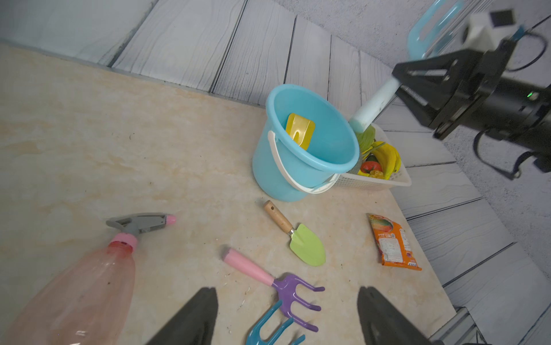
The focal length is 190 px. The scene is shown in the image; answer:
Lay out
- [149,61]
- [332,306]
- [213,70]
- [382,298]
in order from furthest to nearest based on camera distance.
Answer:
[213,70] → [149,61] → [332,306] → [382,298]

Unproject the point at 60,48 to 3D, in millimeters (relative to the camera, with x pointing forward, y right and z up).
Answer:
(384, -441, 250)

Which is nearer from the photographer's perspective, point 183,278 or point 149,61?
point 183,278

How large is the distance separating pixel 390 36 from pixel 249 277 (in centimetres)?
77.2

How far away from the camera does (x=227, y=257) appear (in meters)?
0.338

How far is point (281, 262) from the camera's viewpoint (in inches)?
15.78

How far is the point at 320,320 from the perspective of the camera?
1.243 ft

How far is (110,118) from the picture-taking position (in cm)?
38.1

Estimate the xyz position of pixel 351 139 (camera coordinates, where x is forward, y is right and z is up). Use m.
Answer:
(0.418, 0.150, 0.087)

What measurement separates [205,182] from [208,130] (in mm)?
144

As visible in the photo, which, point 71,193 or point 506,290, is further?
point 506,290

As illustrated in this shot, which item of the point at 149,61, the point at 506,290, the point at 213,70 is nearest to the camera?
the point at 149,61

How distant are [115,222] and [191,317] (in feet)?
1.028

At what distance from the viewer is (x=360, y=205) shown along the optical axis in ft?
2.030

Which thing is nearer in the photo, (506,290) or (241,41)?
(241,41)

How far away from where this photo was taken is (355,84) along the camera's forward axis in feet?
2.281

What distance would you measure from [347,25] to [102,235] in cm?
73.9

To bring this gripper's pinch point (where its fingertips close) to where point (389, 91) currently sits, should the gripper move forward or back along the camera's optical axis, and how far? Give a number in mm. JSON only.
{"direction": "forward", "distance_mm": 156}

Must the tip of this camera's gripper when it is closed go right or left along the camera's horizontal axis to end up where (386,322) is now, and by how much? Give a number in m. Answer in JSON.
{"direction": "right", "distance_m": 0.037}

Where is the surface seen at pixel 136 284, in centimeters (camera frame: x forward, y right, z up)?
(28.0, -21.3, -13.9)

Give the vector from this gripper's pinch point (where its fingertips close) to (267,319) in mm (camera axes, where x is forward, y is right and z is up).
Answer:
(235, -26, -168)

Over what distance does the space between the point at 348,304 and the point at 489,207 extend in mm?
624

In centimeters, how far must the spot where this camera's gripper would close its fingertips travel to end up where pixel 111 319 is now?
24.2

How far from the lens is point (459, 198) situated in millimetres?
678

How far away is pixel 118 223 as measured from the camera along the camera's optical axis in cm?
29.3

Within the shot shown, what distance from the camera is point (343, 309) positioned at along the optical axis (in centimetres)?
41.6

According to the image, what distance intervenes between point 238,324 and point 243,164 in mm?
308
